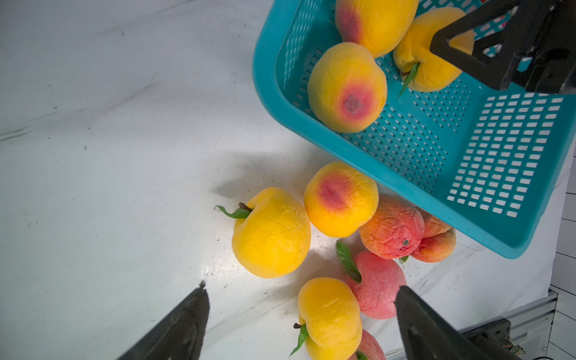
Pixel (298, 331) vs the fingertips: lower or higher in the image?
lower
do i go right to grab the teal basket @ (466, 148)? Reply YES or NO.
YES
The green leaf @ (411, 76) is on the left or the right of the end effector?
right
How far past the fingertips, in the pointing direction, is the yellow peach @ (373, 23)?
around 16.2 centimeters
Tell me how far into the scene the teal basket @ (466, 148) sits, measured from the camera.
around 30.7 centimeters
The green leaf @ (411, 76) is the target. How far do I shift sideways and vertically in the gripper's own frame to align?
right: 13.6 centimeters, then up: 8.2 centimeters
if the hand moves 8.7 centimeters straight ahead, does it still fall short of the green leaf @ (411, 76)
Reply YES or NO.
YES
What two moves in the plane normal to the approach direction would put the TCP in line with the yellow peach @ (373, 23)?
right: 7.1 centimeters, then up: 12.4 centimeters
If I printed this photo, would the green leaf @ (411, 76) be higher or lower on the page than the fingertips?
higher
